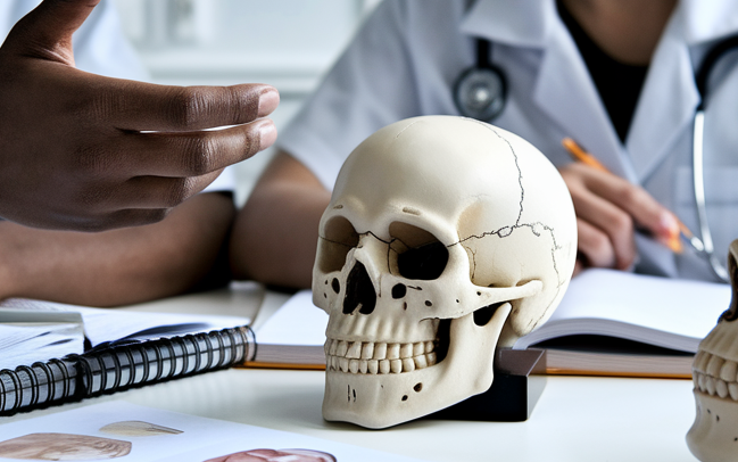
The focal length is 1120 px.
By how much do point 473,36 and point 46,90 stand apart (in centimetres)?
86

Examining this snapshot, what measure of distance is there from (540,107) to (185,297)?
52 centimetres

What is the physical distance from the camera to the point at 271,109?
26.5 inches

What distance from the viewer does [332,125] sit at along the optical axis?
4.66 feet

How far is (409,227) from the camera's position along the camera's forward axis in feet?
2.27

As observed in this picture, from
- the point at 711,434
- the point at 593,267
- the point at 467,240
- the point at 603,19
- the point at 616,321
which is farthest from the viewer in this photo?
the point at 603,19

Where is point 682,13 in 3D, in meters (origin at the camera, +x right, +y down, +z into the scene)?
(0.37, -0.26, 1.32)

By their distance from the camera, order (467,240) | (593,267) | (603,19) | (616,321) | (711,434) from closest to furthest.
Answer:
(711,434) → (467,240) → (616,321) → (593,267) → (603,19)

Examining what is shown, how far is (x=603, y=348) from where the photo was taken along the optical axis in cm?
84

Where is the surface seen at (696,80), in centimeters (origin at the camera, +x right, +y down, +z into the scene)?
(38, -18, 133)

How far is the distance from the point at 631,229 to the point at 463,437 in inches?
20.4

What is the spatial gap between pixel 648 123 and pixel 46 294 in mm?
712

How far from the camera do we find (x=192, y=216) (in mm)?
1200

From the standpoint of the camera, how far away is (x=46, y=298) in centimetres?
108

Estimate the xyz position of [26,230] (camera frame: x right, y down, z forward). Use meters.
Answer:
(-0.33, 0.00, 1.09)

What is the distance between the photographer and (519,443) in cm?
66

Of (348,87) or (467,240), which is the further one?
(348,87)

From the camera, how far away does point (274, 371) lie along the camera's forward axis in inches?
32.8

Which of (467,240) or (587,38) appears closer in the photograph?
(467,240)

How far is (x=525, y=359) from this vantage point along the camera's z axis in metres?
0.73

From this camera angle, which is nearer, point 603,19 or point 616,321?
point 616,321

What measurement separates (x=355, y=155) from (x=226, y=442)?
192 mm

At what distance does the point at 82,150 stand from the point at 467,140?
0.76ft
